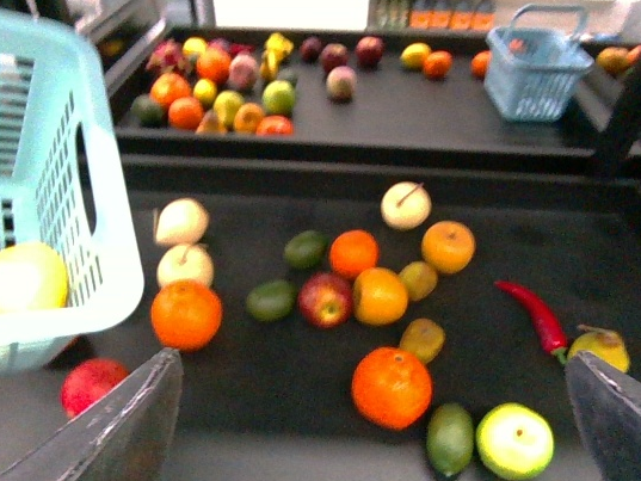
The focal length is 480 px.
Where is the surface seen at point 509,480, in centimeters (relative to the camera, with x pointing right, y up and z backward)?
(21.4, -27.2, -51.9)

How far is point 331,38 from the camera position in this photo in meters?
1.496

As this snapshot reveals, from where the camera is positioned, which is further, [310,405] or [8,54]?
[310,405]

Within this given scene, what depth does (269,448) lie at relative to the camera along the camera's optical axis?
555mm

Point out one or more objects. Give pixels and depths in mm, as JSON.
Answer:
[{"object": "red chili", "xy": [534, 315], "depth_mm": 704}, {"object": "green apple", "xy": [515, 442], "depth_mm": 504}, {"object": "basket", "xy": [35, 148], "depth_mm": 487}, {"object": "lemon", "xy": [23, 276], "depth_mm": 378}, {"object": "orange", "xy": [390, 387], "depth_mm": 538}, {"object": "shelf deck", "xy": [247, 446], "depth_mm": 555}]

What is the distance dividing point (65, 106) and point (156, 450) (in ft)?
1.395

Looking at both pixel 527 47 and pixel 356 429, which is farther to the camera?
pixel 527 47

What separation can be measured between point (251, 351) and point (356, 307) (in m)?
0.160

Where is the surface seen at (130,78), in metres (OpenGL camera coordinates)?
(-0.455, 0.389, -1.163)

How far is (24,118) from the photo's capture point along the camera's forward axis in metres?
0.459

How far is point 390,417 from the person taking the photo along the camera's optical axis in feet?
1.766

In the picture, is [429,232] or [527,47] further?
[527,47]

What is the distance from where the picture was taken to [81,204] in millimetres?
395

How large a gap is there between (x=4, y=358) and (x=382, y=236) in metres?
0.611

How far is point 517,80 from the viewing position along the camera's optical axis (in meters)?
1.177

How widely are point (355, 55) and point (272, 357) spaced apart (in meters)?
1.120

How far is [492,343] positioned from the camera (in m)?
0.677

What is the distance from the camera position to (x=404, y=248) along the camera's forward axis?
0.830 m
